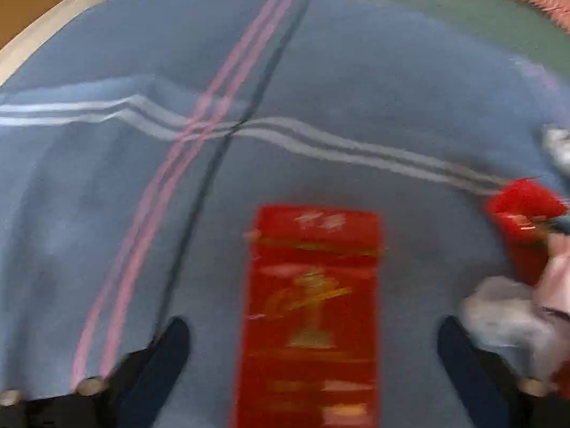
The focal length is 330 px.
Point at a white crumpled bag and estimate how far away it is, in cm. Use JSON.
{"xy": [507, 315], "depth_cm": 13.2}
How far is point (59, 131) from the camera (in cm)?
18.5
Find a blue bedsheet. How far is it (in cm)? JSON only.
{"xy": [86, 207], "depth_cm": 16.0}
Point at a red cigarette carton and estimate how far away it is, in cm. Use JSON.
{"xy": [312, 331], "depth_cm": 12.5}
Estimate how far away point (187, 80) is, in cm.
22.3
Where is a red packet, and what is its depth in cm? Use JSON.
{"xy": [526, 207], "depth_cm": 15.1}
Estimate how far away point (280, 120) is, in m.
0.210
